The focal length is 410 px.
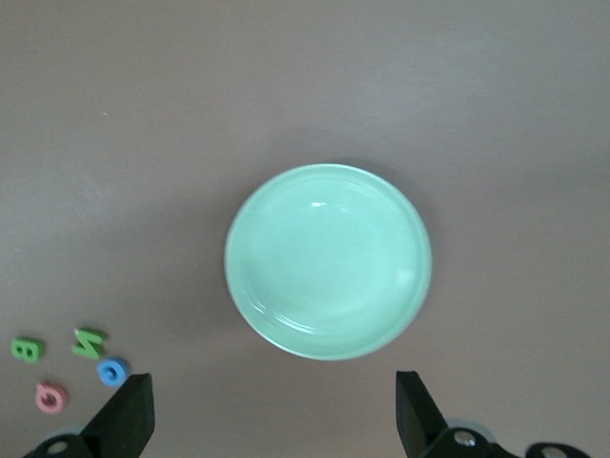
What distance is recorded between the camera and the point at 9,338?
466 mm

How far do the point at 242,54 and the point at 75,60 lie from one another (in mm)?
168

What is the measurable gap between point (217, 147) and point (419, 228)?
0.701ft

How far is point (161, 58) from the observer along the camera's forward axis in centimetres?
39.9

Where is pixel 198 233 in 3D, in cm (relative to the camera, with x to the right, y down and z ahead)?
(-11.1, 0.5, 43.0)

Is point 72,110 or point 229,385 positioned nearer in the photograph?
point 72,110

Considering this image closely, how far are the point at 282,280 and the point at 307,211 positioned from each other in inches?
3.04

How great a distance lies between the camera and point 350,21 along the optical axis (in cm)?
38.4

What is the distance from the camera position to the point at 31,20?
399 millimetres

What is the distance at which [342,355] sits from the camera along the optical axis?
1.381 ft

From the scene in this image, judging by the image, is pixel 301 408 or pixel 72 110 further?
pixel 301 408

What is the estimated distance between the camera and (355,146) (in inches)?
15.95

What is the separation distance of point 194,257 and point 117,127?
0.502 feet

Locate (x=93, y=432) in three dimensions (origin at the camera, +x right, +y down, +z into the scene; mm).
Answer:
(-59, 57, 113)

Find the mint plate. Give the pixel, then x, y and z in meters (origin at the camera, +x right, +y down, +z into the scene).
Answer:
[328,260], at (0.024, 0.032, 0.423)

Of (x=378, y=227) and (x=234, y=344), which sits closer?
(x=378, y=227)

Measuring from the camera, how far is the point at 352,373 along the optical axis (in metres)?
0.45

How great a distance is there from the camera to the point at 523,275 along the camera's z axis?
42.0cm
